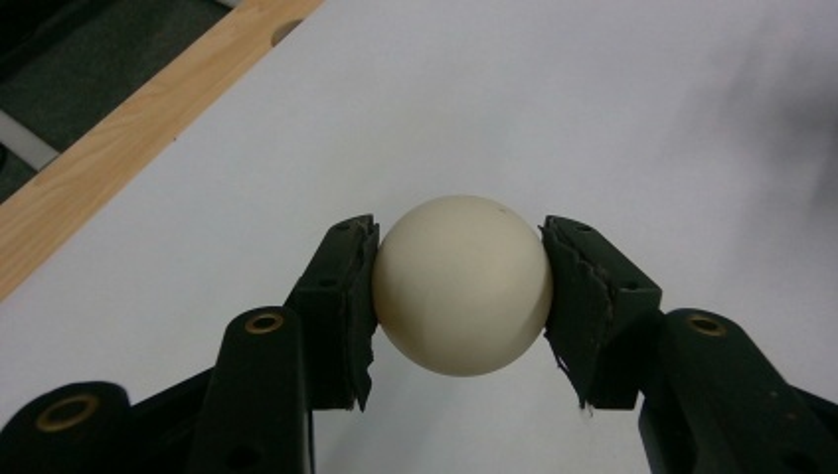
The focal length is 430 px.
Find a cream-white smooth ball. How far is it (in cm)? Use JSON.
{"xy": [461, 271], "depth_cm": 8.5}
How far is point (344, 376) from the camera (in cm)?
7.9
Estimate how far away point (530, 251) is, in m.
0.091
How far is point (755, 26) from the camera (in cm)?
33.6
